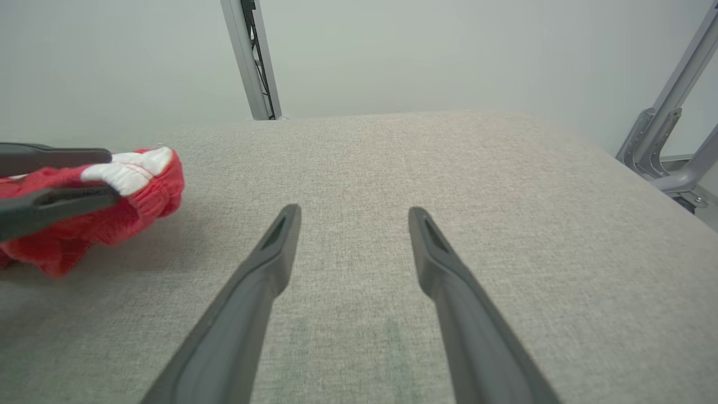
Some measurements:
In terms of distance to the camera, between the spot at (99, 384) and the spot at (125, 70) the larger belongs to the spot at (125, 70).
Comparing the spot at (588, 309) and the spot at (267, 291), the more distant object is the spot at (588, 309).
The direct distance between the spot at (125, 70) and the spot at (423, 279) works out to 76.1 cm.
